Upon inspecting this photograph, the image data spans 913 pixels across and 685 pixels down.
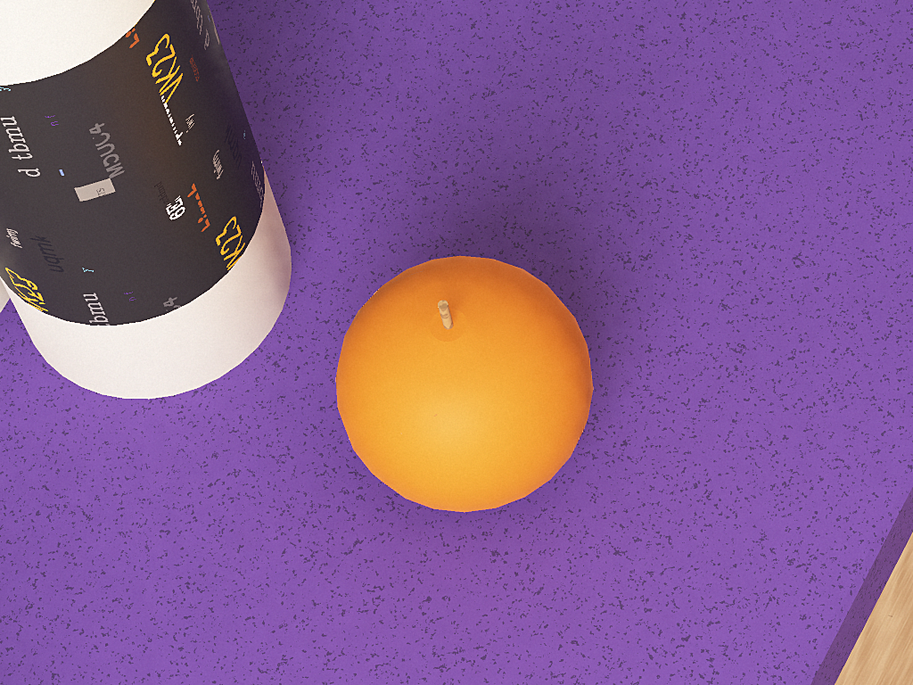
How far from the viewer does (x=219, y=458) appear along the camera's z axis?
2.681ft

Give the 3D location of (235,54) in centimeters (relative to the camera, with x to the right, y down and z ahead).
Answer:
(-6.3, -8.2, 88.2)

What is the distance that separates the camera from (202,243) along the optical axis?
30.73 inches

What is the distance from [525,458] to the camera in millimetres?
762

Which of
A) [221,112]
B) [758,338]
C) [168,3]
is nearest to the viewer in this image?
[168,3]

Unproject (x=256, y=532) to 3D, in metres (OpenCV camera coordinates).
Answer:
(-0.052, 0.050, 0.805)

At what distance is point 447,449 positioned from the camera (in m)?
0.756

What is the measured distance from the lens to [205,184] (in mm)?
766

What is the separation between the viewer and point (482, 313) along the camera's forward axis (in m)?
0.759

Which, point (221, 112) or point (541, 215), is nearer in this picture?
point (221, 112)

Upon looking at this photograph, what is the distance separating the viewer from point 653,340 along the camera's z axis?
0.817 meters

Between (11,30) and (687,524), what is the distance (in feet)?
0.732

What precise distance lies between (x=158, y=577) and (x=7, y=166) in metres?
0.128

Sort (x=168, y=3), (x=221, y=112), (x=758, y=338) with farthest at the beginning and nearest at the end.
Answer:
(x=758, y=338), (x=221, y=112), (x=168, y=3)

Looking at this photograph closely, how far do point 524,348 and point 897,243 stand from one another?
0.123 m

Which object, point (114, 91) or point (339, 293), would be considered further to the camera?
point (339, 293)

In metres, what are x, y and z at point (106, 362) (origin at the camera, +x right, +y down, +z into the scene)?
(-0.092, 0.005, 0.813)

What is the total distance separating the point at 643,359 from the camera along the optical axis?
815 millimetres

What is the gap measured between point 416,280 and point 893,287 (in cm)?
13.4

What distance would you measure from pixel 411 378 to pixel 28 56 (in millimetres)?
129

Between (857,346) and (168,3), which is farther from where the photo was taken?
(857,346)

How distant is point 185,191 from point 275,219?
2.55 inches

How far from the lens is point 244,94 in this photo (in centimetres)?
87.4
